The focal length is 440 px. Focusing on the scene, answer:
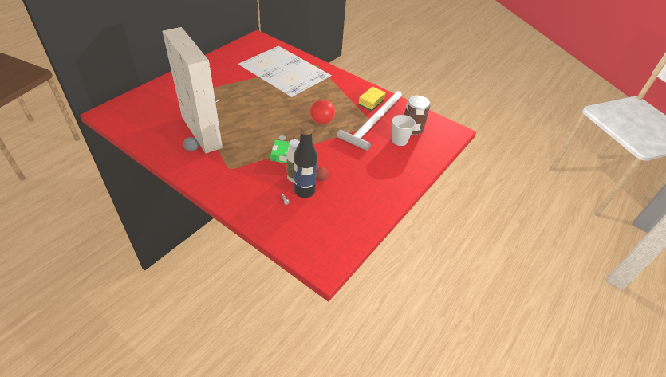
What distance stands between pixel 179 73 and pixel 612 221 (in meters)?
2.389

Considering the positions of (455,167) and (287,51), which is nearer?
(287,51)

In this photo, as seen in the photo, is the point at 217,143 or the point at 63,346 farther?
the point at 63,346

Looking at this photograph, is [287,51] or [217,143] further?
[287,51]

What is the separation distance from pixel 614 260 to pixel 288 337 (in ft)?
5.610

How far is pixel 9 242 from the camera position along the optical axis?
212.1cm

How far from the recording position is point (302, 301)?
6.568 ft

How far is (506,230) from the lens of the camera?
2368 mm

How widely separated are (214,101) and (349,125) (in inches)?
18.01

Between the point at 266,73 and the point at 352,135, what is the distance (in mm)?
486

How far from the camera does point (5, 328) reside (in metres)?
1.830

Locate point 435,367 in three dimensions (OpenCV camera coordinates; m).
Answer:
(0.423, 0.744, 1.831)

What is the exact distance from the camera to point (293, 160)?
1.210 m

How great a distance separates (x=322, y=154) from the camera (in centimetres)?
136.2

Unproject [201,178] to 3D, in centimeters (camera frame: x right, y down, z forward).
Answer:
(-37.6, -2.8, 125.7)

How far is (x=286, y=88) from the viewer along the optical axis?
159.5 cm

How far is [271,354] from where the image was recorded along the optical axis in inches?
71.92
